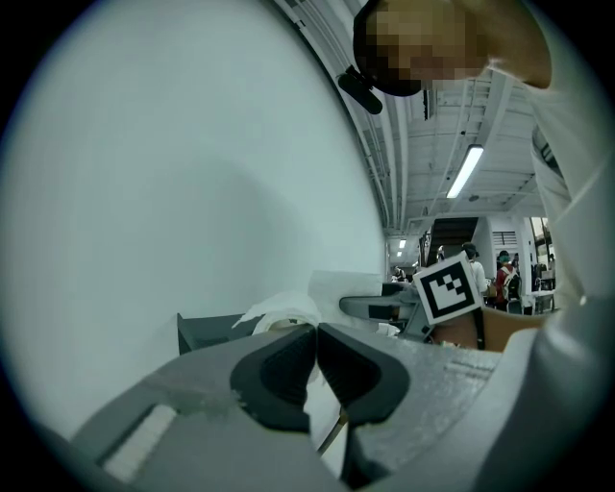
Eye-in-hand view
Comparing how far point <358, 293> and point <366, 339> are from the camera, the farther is point <358, 293>.
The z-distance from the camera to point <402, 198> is 208.9 cm.
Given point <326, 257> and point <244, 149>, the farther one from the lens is point <326, 257>.
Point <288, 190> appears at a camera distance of 36.7 cm.
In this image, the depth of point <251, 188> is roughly 26.6 cm.
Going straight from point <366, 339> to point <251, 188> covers 29.8 cm.
